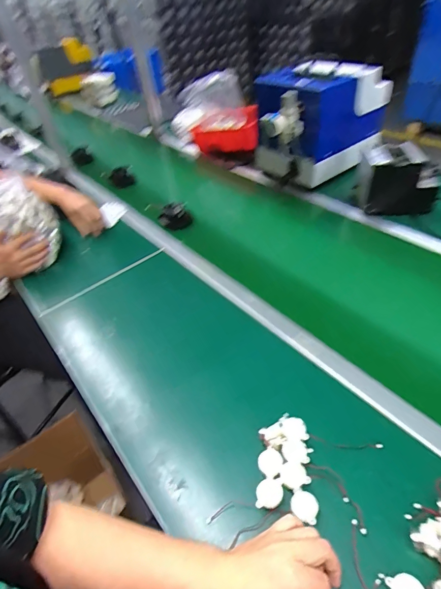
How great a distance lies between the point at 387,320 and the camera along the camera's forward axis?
3.081 feet

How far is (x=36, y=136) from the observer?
1699 millimetres

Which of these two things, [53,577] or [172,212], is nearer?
[53,577]

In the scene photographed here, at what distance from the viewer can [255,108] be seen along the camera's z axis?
3.607ft

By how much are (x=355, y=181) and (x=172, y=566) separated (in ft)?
3.205

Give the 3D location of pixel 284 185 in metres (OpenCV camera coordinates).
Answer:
(0.206, -0.348, 1.128)

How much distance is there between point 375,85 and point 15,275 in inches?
42.14

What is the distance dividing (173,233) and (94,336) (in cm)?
38.8

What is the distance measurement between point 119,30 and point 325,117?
1.950 metres

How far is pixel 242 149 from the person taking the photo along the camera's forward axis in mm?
1237

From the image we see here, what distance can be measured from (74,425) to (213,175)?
0.968 m

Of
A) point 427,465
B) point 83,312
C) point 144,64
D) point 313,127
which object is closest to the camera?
point 427,465

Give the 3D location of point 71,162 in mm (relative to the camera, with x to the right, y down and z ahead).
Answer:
(-588, -522, 1385)

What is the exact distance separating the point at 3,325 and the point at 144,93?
111.8 centimetres

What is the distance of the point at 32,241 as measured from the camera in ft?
2.813

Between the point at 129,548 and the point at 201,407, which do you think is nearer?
the point at 129,548

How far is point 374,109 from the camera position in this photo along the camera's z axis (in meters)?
1.014

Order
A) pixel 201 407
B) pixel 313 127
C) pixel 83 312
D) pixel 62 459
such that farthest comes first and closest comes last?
pixel 62 459 → pixel 313 127 → pixel 83 312 → pixel 201 407

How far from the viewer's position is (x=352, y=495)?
46.1 centimetres

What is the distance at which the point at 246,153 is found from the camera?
1234mm

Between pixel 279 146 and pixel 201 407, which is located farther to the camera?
pixel 279 146

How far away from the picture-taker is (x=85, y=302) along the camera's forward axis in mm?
786

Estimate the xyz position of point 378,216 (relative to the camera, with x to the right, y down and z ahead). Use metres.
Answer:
(0.424, -0.209, 0.943)
